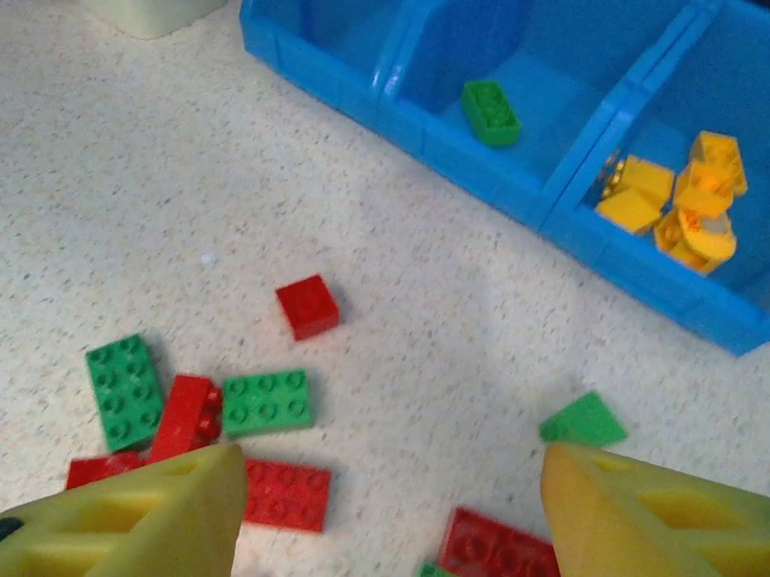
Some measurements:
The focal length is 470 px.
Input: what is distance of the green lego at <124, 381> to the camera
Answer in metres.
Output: Its depth is about 0.265 metres.
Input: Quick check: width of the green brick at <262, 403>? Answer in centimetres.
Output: Approximately 3.3 centimetres.
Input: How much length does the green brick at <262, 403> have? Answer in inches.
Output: Maybe 1.9 inches.
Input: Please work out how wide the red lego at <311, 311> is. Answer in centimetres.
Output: Maybe 3.1 centimetres.
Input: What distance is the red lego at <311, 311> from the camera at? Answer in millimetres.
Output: About 295 millimetres.
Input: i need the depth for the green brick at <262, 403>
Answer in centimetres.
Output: Depth: 26.3 centimetres.
